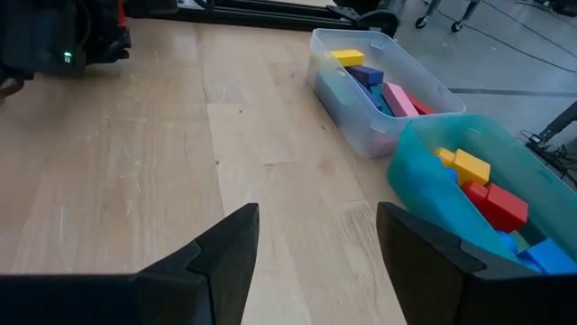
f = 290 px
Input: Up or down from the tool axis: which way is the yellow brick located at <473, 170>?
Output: Down
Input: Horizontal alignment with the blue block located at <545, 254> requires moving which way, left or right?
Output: Right
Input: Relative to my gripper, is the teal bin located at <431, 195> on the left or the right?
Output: Right
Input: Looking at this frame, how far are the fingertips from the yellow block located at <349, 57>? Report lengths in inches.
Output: 13.5 in
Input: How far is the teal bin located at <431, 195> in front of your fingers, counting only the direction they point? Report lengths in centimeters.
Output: 14.2 cm
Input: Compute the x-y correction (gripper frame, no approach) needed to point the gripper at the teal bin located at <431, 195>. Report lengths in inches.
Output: Right 4.6 in; down 2.5 in
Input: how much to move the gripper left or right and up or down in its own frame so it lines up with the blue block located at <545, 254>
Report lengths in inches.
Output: Right 8.2 in; down 4.1 in
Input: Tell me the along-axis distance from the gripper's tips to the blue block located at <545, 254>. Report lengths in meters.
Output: 0.111 m
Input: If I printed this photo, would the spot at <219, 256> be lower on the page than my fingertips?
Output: Yes
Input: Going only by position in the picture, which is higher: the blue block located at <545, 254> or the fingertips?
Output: The fingertips
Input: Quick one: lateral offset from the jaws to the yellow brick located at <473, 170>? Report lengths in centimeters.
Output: Right 18.4 cm
